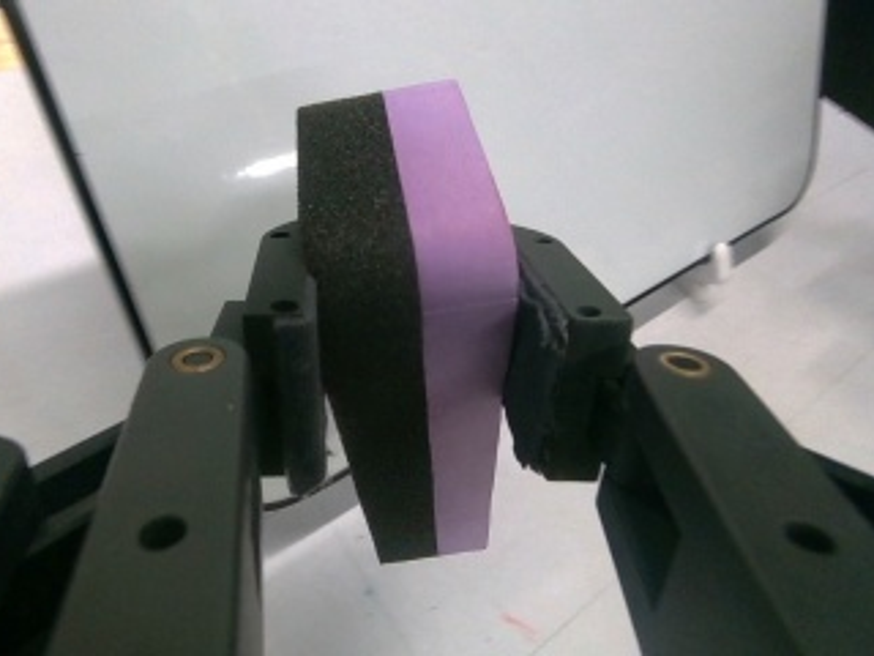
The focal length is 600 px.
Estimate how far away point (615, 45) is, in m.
0.24
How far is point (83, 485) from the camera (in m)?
0.07
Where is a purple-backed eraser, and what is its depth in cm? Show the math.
Location: (460, 225)
Edge pixels: (424, 320), (514, 309)
Span in pixels = sqrt((514 - 424)^2 + (320 - 309)^2) = 91 px
Actual span ≈ 1.5 cm
Distance = focal length * actual span / span in pixels = 600 * 1.5 / 91 = 9.9 cm
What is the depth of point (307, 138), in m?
0.11
